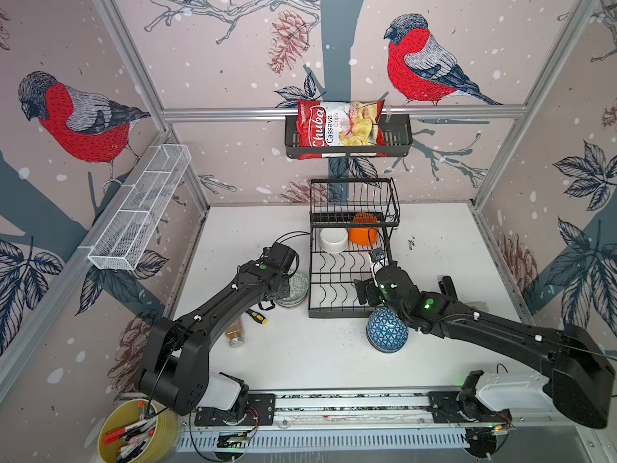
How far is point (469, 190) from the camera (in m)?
1.229
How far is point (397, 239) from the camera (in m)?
1.118
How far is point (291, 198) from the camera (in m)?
1.264
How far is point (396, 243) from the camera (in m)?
1.106
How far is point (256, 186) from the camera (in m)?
1.214
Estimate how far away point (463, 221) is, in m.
1.177
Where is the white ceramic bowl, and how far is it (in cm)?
(331, 239), 102.2 cm
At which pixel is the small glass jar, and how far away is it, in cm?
(235, 333), 83.7 cm
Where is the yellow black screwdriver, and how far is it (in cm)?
(256, 316), 89.4 cm
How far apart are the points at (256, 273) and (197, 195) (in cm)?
74.7
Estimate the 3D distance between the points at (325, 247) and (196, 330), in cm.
62.8
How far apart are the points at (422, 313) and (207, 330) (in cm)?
40.5
